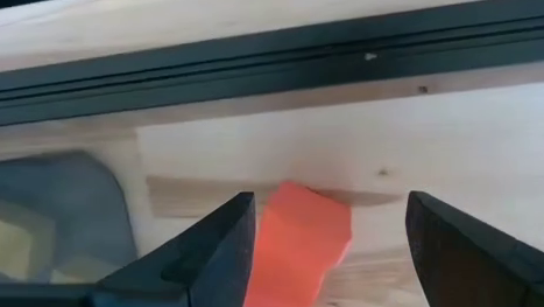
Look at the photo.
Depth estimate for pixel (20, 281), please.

Approximately 16.4 cm.

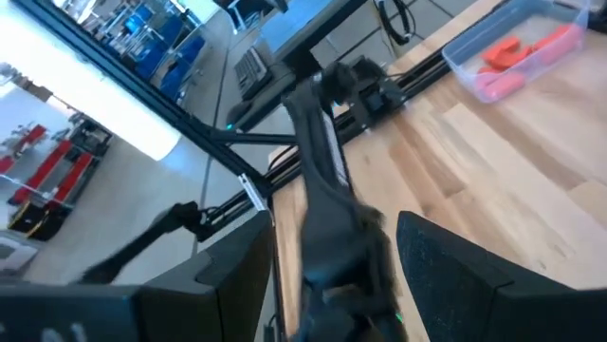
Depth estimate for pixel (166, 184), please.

Approximately 377.8 cm.

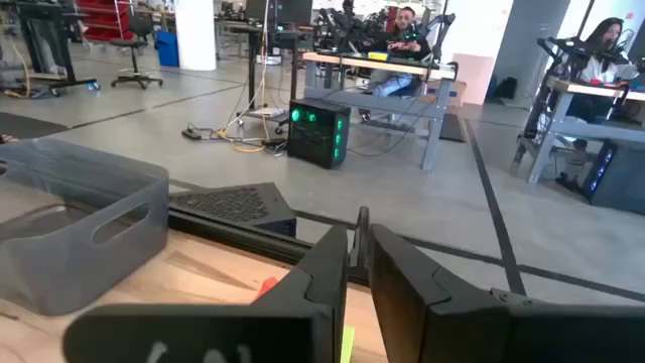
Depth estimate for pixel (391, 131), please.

Approximately 405.3 cm.

